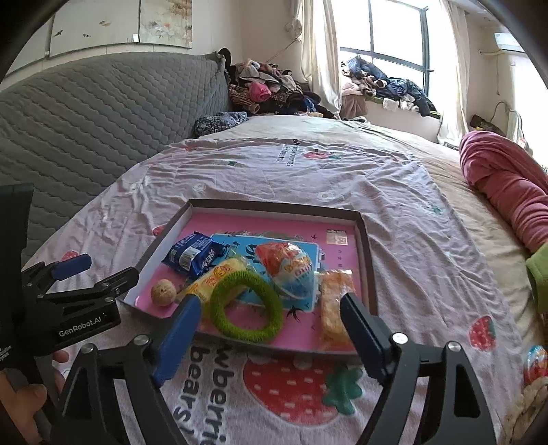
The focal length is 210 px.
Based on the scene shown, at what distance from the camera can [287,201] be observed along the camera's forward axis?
1.278 ft

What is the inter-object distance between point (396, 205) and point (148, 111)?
1.006 m

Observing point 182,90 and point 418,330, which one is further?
point 182,90

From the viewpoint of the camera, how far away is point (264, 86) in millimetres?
1352

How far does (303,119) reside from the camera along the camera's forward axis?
1.194 m

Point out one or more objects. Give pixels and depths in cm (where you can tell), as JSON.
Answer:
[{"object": "walnut", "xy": [163, 292], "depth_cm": 22.3}, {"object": "rolled pink blanket", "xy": [507, 185]}, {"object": "pink strawberry-print sheet", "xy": [428, 240], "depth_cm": 29.5}, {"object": "yellow snack pack", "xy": [219, 277]}, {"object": "blue snack pack", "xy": [194, 254], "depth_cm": 26.5}, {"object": "orange cracker pack", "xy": [334, 308], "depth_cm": 19.8}]

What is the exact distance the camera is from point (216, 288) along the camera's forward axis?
0.681 ft

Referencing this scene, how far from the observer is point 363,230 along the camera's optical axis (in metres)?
0.290

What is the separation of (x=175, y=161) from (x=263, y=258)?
0.560 metres

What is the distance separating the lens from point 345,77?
182.6cm

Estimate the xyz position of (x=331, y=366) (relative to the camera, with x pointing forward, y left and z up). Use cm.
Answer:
(17.8, -6.0, -12.8)

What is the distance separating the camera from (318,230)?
32.8cm

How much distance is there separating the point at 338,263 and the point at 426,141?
1353 millimetres

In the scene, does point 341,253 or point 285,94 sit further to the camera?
point 285,94

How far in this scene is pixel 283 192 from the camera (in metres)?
0.412

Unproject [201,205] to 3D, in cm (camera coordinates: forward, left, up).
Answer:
(37.1, 13.1, 6.3)

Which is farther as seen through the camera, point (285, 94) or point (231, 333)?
point (285, 94)

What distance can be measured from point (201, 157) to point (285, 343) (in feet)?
1.962
